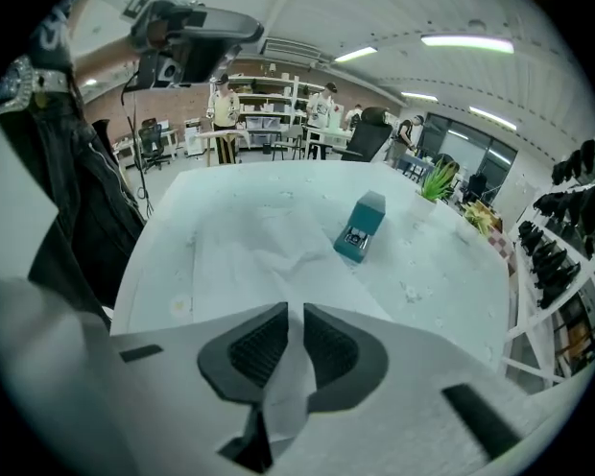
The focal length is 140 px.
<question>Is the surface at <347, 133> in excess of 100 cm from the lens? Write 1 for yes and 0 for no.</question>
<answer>1</answer>
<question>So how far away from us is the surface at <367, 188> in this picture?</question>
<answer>32.6 cm</answer>
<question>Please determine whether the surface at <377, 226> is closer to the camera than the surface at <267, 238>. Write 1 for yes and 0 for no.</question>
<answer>1</answer>
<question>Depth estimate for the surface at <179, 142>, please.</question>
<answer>289.6 cm</answer>
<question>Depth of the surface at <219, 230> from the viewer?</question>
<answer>17.1 cm</answer>
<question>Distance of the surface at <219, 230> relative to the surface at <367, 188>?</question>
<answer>33.4 cm</answer>
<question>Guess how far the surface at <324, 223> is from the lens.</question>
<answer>20.6 cm</answer>
